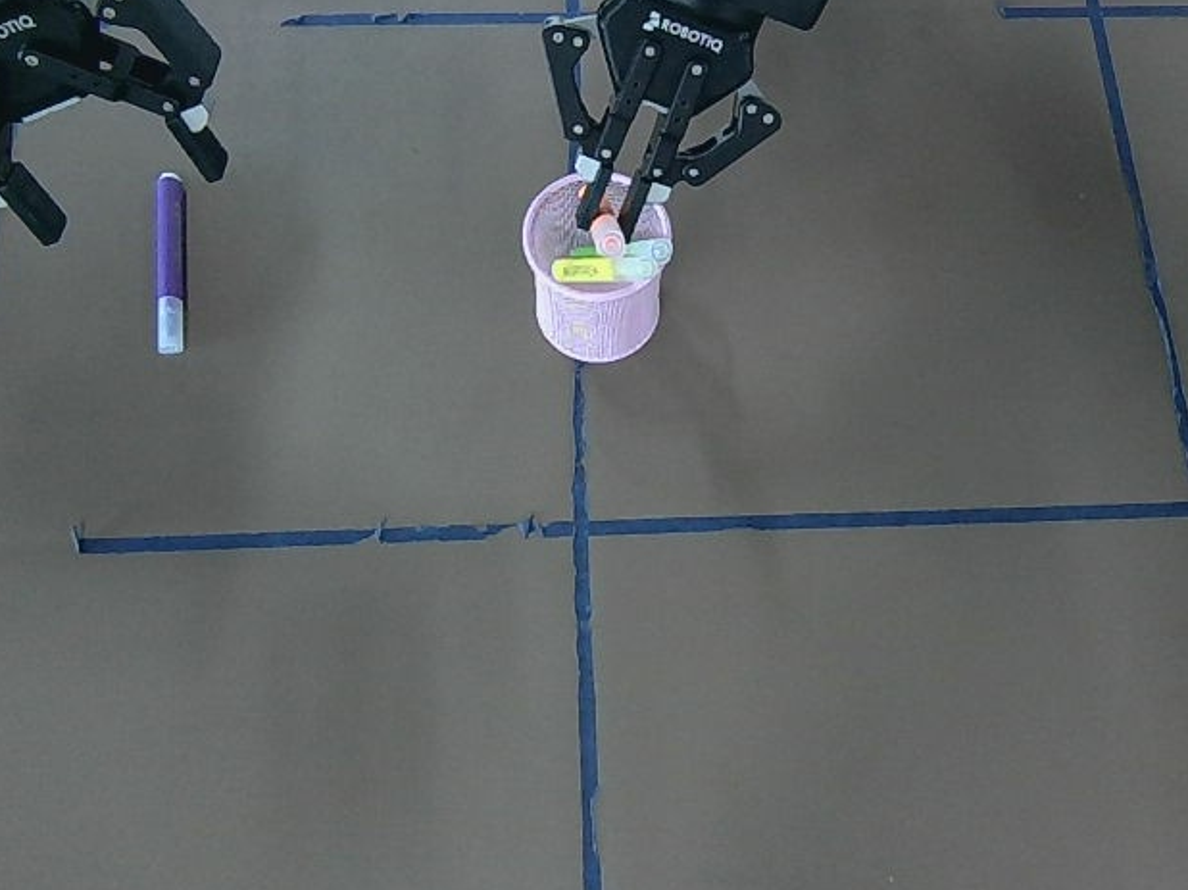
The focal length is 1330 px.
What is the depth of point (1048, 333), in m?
0.908
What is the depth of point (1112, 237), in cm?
93.8
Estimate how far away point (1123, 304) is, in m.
0.919
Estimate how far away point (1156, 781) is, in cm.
78.5
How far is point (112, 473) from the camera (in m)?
0.840
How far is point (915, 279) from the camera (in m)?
0.920
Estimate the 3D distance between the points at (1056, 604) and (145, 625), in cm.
55.9
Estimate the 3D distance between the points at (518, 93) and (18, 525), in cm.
44.1
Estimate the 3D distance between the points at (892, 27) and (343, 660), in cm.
60.6
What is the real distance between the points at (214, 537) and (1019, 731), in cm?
50.4
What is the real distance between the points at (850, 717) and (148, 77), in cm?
52.0
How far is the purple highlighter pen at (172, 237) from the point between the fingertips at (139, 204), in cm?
26.1
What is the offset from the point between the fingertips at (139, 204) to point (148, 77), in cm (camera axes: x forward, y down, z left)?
-3.4, -5.4, -1.8
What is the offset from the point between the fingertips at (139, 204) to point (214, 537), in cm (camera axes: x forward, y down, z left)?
17.3, 18.4, 2.3
